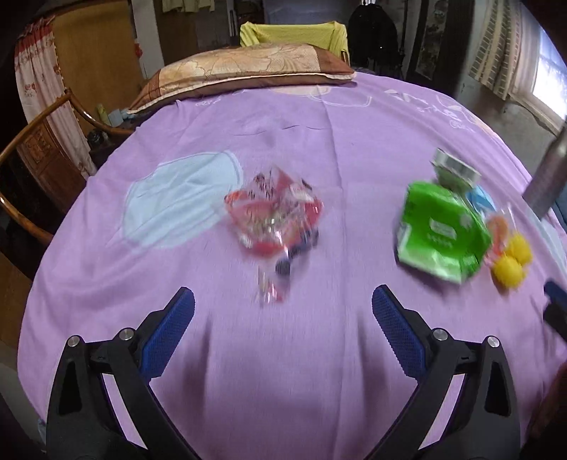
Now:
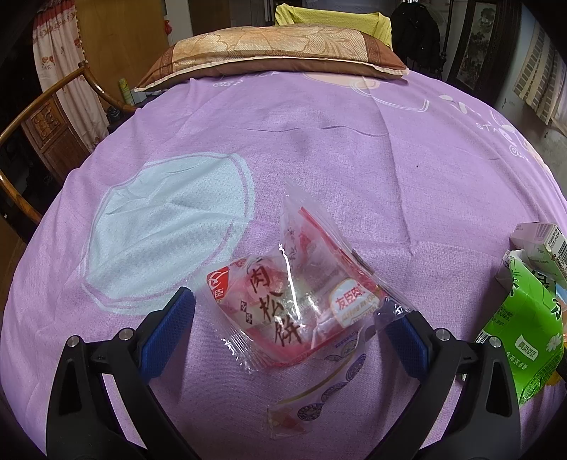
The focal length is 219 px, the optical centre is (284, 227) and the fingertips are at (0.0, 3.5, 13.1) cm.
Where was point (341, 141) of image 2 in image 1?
[296, 135]
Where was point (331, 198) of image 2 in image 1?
[290, 167]
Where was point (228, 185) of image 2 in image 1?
[224, 168]
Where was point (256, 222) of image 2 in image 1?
[246, 185]
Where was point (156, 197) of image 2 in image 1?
[174, 182]
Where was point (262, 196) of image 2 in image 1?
[247, 171]
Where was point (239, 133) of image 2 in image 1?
[226, 137]
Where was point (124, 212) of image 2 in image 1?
[150, 194]
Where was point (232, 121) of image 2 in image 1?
[219, 131]
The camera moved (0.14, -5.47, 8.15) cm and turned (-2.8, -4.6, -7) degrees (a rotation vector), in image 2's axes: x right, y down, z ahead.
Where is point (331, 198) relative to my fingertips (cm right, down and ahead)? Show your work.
In image 1: (290, 167)
Lens distortion: small
With the camera's turn undone = (290, 167) rotated by (2.8, 4.6, 7) degrees = (316, 157)
Shift in y = 157 - 198 = -41 px
Pixels from centre = 157 - 227 = -70 px
Depth = (focal length × move down - pixels from centre × move ahead) / shift = (219 × (-5.47) - (-70) × 8.15) / (-41) = (-1197.93 - (-570.5)) / (-41) = -627.43 / (-41) = 15.3 cm
Right of the camera = (x - centre x) × depth / focal length = (331 - 284) × 15.3 / 219 = 3.3 cm
Down from the camera = (y - centre y) × depth / focal length = (198 - 227) × 15.3 / 219 = -2.0 cm
From the fingertips = (right, down, depth) - fingertips = (3.3, -2.0, 15.3) - (0.0, 3.5, 13.1) = (3.3, -5.5, 2.2) cm
Would the fingertips close on that exact spot? no
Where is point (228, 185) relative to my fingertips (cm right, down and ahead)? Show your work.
In image 1: (224, 168)
Lens distortion: too large to triangulate
Depth ≈ 15.5 cm
Right of the camera ≈ -4.2 cm
Down from the camera ≈ -3.1 cm
From the fingertips = (right, down, depth) - fingertips = (-4.2, -3.1, 15.5) - (0.0, 3.5, 13.1) = (-4.2, -6.6, 2.4) cm
Would the fingertips close on that exact spot? no
